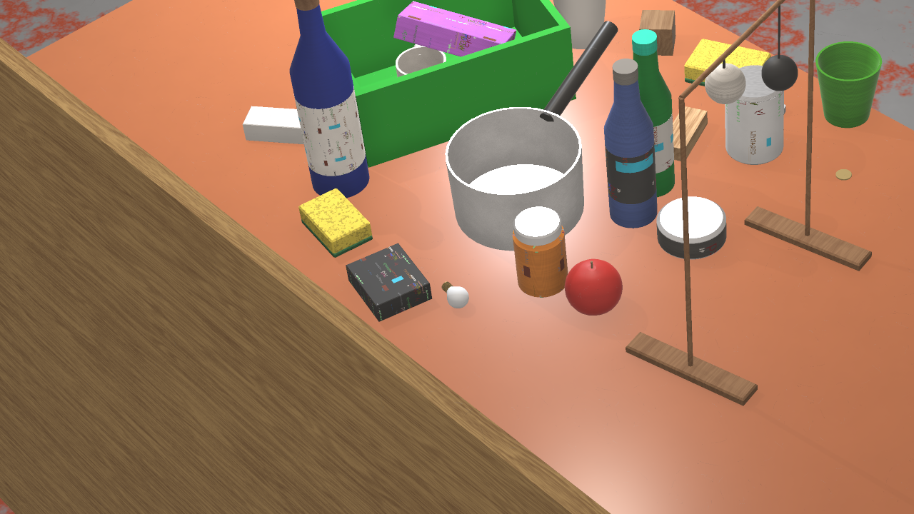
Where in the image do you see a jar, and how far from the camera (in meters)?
[540, 252], 2.328 meters

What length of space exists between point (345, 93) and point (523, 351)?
1.338 feet

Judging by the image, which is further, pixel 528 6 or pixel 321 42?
pixel 528 6

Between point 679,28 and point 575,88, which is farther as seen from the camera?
point 679,28

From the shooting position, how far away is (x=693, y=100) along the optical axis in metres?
2.635

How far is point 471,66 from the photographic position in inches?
100.84

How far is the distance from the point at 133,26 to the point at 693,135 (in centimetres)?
87.4

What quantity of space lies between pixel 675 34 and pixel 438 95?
385mm

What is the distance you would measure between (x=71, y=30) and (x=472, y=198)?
72.03 inches

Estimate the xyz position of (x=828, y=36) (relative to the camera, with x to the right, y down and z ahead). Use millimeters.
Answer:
(705, -418, 3737)

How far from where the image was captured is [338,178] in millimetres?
2536

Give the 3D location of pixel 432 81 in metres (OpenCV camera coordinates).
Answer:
(-0.032, -0.228, 2.552)

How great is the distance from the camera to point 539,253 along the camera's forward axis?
233.0cm

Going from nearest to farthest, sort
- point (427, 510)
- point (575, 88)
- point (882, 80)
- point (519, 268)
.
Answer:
point (427, 510)
point (519, 268)
point (575, 88)
point (882, 80)

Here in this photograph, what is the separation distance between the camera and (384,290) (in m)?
2.385

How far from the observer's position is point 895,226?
2.414 m

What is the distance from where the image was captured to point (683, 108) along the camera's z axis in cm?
200.6

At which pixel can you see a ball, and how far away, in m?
(779,73), 2.146 m

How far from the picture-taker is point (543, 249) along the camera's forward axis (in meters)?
2.327
